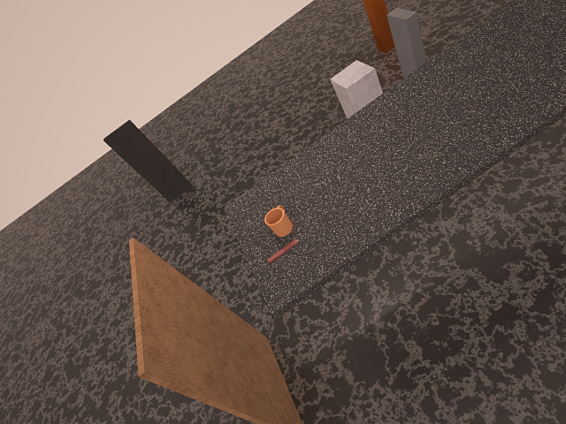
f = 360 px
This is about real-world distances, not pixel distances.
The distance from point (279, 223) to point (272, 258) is 4.5 inches.
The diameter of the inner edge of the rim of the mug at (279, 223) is 2.4 inches.
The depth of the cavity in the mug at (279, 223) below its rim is 2.6 inches.
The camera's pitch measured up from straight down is 48°.
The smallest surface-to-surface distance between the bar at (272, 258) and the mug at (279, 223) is 1.7 inches.
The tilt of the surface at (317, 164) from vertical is 90°.
